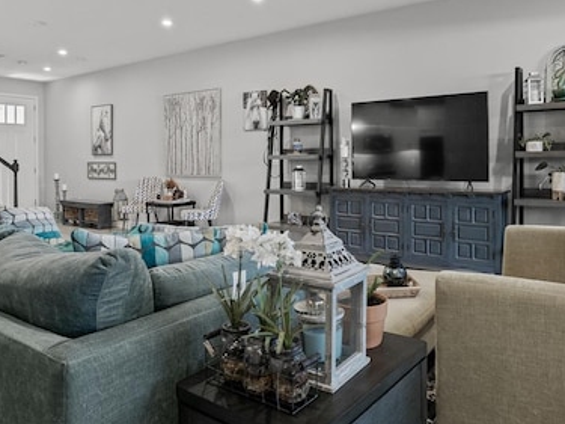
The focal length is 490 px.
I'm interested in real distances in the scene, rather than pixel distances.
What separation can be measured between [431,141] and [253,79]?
2625 mm

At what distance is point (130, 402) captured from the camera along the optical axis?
4.15 ft

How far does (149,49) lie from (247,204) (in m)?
2.68

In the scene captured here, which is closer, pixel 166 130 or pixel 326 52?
pixel 326 52

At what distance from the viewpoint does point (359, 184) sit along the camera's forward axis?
541cm

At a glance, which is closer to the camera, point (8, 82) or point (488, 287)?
point (488, 287)

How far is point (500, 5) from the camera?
4407mm

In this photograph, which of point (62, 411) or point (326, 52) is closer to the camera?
point (62, 411)

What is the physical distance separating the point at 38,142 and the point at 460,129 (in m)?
8.01

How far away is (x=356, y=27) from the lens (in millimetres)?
5335

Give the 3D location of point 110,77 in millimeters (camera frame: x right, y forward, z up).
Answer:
(-2897, 8123, 2281)

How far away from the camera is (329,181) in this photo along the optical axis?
569cm

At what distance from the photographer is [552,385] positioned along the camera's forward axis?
155 cm

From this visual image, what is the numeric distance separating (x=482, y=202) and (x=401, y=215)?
770mm

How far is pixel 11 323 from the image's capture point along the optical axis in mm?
1343

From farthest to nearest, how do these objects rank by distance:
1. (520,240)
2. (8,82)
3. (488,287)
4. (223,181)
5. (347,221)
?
(8,82) > (223,181) > (347,221) > (520,240) > (488,287)

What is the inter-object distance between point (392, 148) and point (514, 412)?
3.65 meters

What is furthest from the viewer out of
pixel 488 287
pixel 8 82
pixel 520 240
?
pixel 8 82

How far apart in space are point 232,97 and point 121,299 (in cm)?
550

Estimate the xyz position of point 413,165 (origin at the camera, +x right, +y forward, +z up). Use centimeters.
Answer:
(134, 490, 49)

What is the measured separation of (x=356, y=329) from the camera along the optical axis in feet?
4.45

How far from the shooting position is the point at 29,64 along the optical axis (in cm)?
768

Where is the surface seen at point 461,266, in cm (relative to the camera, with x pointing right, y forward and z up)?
(162, 440, -48)
